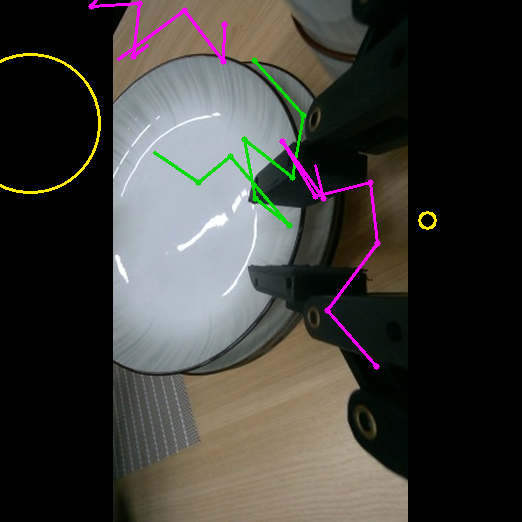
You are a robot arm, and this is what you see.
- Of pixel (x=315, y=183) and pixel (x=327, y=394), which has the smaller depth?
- Pixel (x=315, y=183)
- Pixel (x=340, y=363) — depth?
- 13.4 cm
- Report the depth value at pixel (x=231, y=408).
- 17.1 cm
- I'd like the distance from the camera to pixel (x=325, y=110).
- 6.4 cm
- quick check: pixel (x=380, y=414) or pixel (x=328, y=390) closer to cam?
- Pixel (x=380, y=414)
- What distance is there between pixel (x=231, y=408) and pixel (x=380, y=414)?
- 14.1 cm
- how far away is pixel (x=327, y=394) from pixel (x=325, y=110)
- 12.8 cm
